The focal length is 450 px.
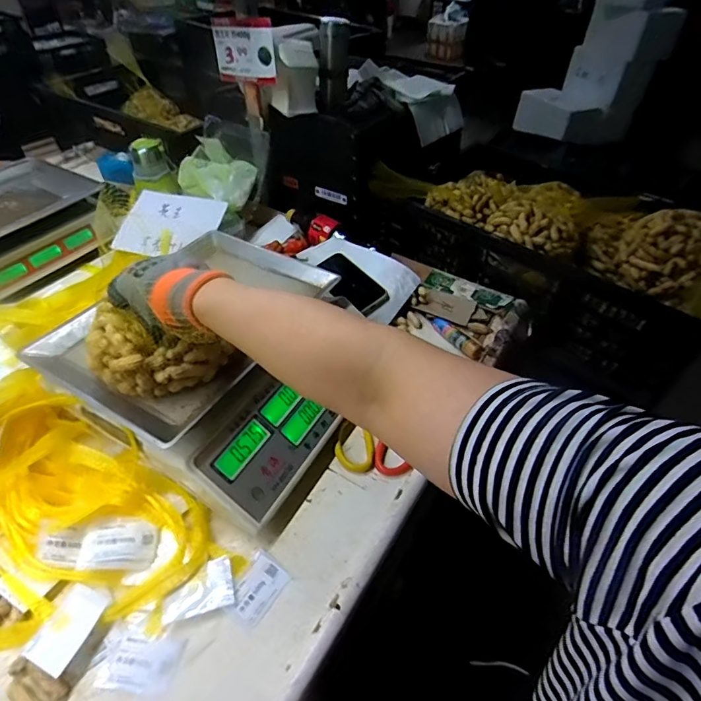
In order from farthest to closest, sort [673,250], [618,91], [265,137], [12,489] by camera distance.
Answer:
1. [618,91]
2. [265,137]
3. [673,250]
4. [12,489]

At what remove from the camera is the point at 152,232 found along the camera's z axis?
87.9 centimetres

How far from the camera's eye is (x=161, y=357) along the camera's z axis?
0.482 m

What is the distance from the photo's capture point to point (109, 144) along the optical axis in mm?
1263

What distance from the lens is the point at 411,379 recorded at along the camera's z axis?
0.285 m

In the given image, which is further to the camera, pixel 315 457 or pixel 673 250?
pixel 673 250

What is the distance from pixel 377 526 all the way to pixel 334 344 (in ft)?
0.943

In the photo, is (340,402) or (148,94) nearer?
(340,402)

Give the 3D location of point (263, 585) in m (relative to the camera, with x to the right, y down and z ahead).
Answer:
(-0.094, 0.252, 0.487)

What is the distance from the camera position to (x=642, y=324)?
705 mm

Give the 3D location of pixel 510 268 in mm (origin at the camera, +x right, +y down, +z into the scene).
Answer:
(283, -144, 800)

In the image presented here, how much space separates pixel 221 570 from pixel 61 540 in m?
0.174

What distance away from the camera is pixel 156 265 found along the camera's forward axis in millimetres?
452

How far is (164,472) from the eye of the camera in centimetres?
53.0

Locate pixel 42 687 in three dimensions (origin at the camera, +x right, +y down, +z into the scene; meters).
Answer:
(-0.285, 0.312, 0.419)

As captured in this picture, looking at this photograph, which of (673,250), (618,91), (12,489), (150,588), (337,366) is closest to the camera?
(337,366)

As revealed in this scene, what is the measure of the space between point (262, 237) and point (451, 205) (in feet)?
1.314

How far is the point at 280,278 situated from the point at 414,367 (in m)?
0.444

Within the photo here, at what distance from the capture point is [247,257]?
2.344 ft

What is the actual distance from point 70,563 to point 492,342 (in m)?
0.614

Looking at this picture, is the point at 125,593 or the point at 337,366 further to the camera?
the point at 125,593

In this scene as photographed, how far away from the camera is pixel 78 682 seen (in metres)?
0.427

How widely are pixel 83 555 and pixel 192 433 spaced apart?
0.554 ft
